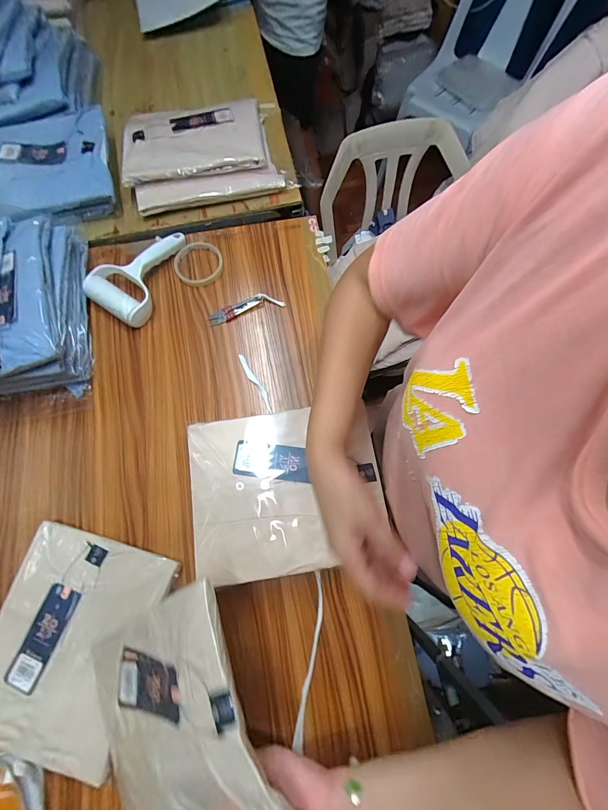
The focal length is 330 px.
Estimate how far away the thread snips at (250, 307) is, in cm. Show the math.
Endpoints: (208, 321), (282, 301)
Real size ≈ 13.3 cm
Size in pixels = √((282 - 208)² + (321 - 301)²) = 77 px
Depth = focal length × real size / size in pixels = 330 × 13.3 / 77 = 57.0 cm
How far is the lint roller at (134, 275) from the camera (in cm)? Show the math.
Endpoints: (179, 232), (132, 328)
Real size ≈ 18.7 cm
Size in pixels = √((179 - 132)² + (328 - 232)²) = 107 px
Depth = focal length × real size / size in pixels = 330 × 18.7 / 107 = 57.7 cm
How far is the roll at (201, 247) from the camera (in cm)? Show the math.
Endpoints: (173, 264), (223, 264)
Real size ≈ 9.0 cm
Size in pixels = 223 - 173 = 50 px
Depth = focal length × real size / size in pixels = 330 × 9.0 / 50 = 59.4 cm
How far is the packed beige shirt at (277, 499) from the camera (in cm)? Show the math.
Endpoints: (191, 498), (384, 498)
Real size ≈ 25.1 cm
Size in pixels = 384 - 191 = 193 px
Depth = focal length × real size / size in pixels = 330 × 25.1 / 193 = 42.9 cm
